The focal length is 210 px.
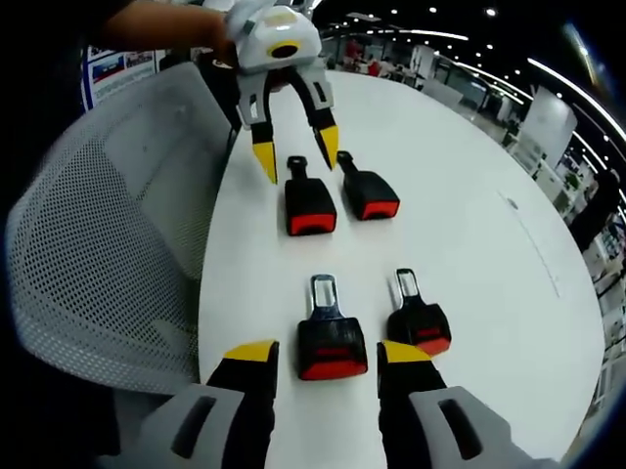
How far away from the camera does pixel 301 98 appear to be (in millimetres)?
197

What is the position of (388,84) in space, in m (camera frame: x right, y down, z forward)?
(0.492, -1.107, 1.088)

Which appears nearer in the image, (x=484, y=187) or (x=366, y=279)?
(x=366, y=279)

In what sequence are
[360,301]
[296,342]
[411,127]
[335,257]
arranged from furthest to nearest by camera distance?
[411,127]
[335,257]
[360,301]
[296,342]

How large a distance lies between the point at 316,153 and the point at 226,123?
200 mm

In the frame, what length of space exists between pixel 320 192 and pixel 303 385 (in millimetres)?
193

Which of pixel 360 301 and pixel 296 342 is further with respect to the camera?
pixel 360 301

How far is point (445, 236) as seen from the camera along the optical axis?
0.248 metres

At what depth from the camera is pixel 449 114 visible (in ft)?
2.663

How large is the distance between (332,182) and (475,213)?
0.877 feet

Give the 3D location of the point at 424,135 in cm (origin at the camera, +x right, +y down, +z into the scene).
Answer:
(30.3, -30.3, 47.9)

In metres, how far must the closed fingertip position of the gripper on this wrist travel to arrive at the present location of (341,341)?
0.021

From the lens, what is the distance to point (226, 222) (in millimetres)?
225

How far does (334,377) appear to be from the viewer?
0.421ft

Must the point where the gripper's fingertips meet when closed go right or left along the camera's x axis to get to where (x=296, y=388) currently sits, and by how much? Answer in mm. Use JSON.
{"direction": "left", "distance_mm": 22}

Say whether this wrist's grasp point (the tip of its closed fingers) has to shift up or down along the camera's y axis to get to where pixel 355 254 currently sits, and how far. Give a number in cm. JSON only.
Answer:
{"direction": "up", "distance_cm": 4.8}

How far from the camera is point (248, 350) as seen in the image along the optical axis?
85 millimetres

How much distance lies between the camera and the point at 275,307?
0.175 metres

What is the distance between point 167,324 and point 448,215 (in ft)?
1.250

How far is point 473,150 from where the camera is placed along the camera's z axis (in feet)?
1.682

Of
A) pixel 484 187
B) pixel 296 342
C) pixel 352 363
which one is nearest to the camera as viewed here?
pixel 352 363

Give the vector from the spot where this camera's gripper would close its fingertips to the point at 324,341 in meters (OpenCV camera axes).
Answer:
(0.000, 0.011, 0.012)

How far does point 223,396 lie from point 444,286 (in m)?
0.233

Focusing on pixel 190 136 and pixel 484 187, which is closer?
pixel 190 136

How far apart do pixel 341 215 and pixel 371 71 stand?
5337 millimetres

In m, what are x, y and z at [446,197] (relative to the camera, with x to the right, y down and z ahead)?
(0.221, -0.076, 0.304)

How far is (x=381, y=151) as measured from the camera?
364mm
